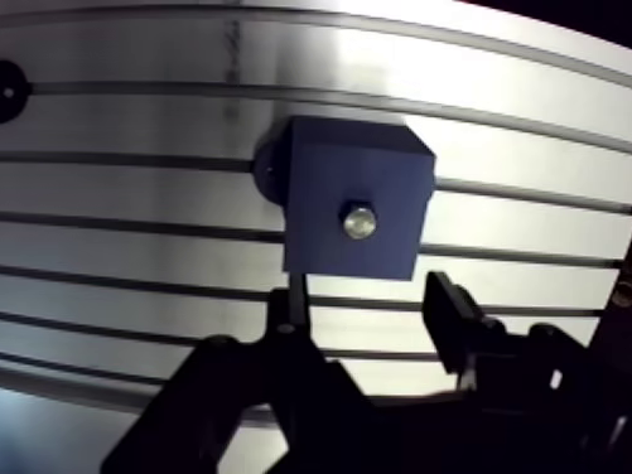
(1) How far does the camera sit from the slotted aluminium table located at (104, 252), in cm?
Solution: The camera is 33.8 cm from the slotted aluminium table located at (104, 252).
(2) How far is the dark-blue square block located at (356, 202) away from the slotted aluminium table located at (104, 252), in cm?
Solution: About 20.1 cm.
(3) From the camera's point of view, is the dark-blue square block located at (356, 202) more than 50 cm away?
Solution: no
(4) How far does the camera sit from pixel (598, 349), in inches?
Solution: It's 65.1 in away.
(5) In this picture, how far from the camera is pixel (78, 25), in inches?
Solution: Looks like 10.4 in.
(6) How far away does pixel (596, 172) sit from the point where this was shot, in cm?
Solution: I'd say 32.1 cm.
